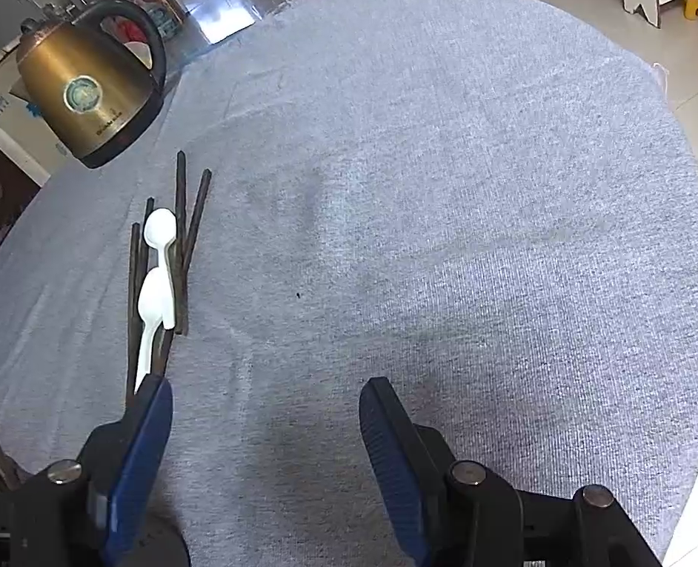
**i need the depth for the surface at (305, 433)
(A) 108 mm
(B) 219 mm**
B

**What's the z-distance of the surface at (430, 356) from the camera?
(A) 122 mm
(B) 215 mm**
B

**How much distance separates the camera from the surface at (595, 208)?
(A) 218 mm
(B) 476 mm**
A

